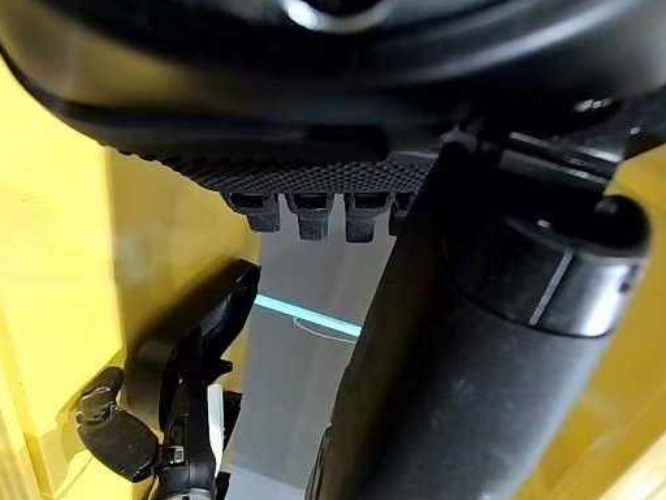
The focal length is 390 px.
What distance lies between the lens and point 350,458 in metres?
0.08

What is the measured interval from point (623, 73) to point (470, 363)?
0.152 ft

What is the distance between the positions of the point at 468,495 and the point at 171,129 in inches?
3.42

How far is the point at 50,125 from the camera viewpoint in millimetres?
207

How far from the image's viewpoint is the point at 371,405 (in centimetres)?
7.9

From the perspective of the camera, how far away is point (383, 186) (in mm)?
88

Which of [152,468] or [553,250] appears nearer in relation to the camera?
[553,250]

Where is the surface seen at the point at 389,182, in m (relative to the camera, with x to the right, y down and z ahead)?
(0.012, -0.014, 0.086)

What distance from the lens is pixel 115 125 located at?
0.225ft

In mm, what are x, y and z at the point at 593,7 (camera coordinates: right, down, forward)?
(30, -28, 46)

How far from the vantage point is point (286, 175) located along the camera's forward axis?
83mm

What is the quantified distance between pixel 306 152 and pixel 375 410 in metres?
0.05

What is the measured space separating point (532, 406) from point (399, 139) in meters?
0.05

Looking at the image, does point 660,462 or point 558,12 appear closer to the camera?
point 558,12

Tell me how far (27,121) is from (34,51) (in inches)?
6.60

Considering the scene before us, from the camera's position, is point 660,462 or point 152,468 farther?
point 152,468

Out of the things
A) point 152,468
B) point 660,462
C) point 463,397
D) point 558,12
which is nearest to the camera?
point 558,12

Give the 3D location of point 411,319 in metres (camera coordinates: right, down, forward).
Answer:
(0.014, 0.012, 0.068)

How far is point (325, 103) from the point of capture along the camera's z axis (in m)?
0.06

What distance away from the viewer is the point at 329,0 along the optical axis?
4.8cm

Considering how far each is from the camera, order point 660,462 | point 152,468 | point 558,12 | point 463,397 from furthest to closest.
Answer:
point 152,468 → point 660,462 → point 463,397 → point 558,12

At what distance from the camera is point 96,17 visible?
2.03 inches

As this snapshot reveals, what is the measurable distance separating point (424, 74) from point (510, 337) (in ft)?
0.13
